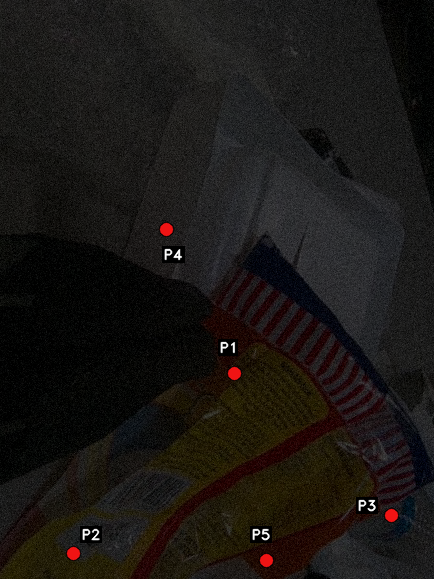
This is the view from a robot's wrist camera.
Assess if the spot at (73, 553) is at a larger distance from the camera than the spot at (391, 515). Nope.
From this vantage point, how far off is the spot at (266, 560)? 14 centimetres.
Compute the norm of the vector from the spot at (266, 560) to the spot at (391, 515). 14 centimetres.
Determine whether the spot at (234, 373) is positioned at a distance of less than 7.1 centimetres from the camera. Nope.
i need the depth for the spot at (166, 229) 12 centimetres.
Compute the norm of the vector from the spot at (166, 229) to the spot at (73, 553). 10 centimetres.
